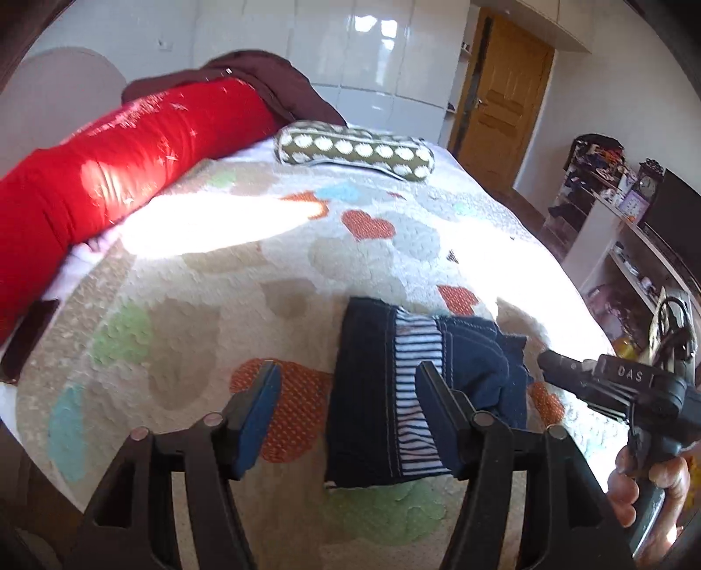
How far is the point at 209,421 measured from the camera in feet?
0.231

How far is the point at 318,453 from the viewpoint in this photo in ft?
0.582

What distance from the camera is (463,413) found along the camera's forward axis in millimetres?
77

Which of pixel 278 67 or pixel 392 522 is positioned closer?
pixel 392 522

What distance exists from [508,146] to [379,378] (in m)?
3.259

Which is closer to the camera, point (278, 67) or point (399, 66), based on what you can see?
point (278, 67)

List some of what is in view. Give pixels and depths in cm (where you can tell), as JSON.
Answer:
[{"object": "bed", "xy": [272, 272], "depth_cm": 31.7}, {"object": "red bolster", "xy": [110, 176]}, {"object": "pants", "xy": [408, 395], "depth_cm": 18.7}, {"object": "spotted pillow", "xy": [355, 151], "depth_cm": 60.2}]

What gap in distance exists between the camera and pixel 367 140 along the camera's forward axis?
1.982ft

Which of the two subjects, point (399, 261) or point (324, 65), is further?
point (324, 65)

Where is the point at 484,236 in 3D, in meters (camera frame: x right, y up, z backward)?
(0.269, 0.115, -0.476)

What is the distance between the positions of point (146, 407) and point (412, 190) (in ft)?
2.108

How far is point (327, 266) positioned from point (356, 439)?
219 mm

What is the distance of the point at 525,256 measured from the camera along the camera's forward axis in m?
0.447

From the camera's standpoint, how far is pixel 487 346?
0.195m

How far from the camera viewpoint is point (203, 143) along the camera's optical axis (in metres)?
0.486

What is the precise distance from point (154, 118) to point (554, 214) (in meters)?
2.581

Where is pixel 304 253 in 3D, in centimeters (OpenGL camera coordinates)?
(-5.8, 5.5, -35.1)

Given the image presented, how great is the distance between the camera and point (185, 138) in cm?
42.2
